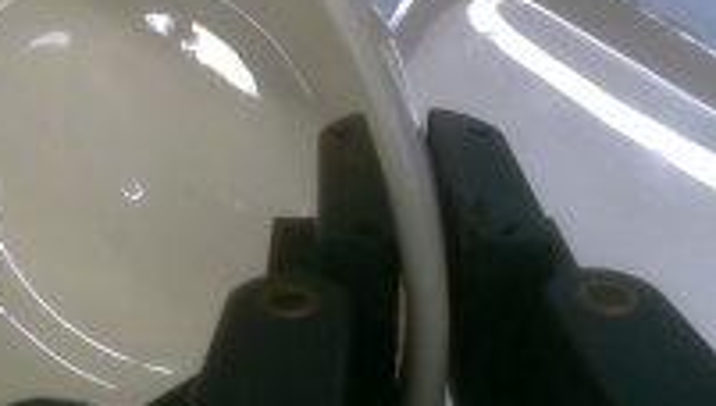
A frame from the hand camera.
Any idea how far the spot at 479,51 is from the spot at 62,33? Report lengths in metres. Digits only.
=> 0.106
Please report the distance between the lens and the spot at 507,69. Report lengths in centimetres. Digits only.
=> 20.7
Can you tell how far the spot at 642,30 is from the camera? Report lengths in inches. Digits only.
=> 8.0
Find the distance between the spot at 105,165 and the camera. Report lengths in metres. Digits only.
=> 0.170
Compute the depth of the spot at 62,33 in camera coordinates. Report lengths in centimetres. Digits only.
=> 16.4
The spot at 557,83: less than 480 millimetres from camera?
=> yes
